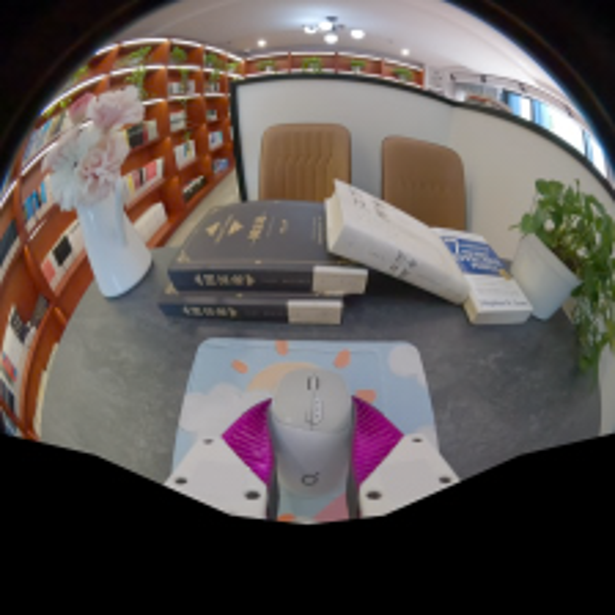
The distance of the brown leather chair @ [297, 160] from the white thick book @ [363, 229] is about 93 cm.
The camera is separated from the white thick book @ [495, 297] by 27 cm.
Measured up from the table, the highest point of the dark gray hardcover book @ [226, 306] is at 3 cm.
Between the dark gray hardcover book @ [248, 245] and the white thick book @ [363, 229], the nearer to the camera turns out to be the white thick book.
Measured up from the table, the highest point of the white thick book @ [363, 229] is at 11 cm.
